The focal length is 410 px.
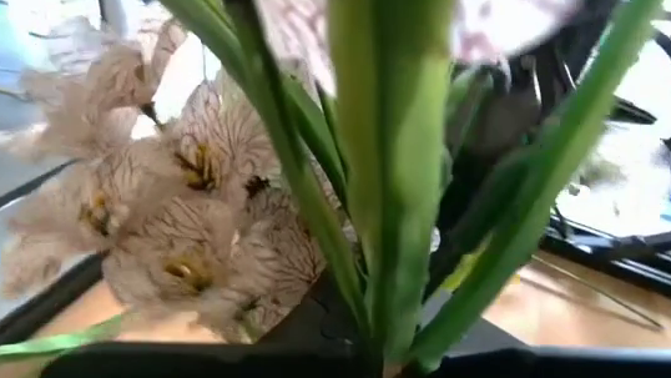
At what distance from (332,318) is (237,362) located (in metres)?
0.032

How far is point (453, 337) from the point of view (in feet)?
0.199

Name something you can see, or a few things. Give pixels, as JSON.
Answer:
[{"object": "white-pink blossoms", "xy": [171, 215]}]

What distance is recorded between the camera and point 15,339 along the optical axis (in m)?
0.311

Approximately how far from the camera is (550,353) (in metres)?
0.035

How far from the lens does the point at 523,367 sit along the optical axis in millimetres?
35

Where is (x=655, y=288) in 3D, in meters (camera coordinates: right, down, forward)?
(0.378, 0.118, 0.482)

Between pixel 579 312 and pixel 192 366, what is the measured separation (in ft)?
1.665

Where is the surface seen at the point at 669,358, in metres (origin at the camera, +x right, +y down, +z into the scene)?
(0.028, 0.014, 0.034)

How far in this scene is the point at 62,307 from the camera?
343mm

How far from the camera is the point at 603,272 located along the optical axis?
0.499 m

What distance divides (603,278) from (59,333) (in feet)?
1.897

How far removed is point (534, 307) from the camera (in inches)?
17.22

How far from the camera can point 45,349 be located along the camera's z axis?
0.305 metres

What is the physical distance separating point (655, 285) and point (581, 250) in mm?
87
